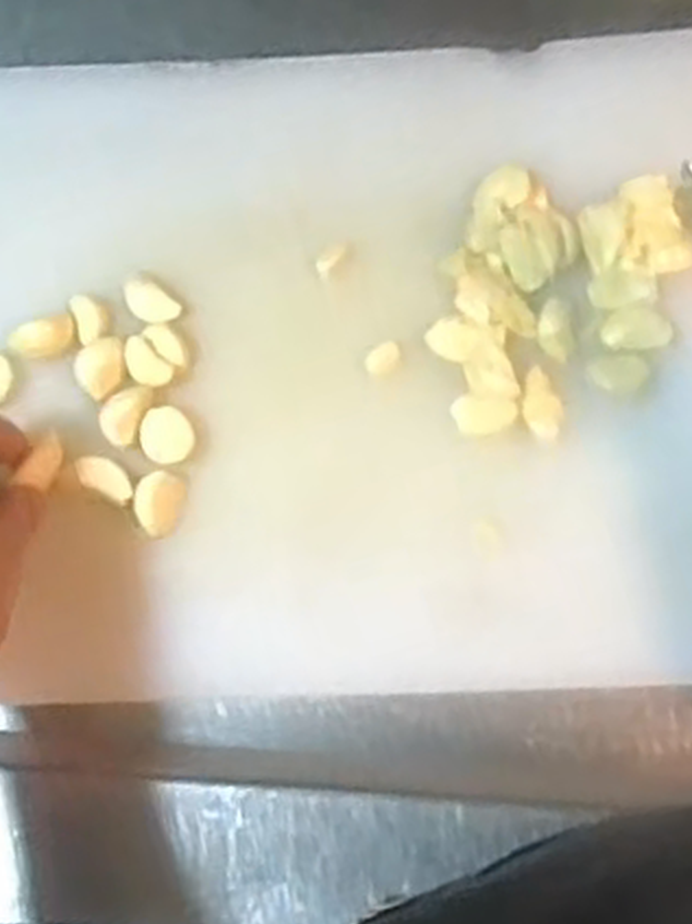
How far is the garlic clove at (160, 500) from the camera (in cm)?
56.1
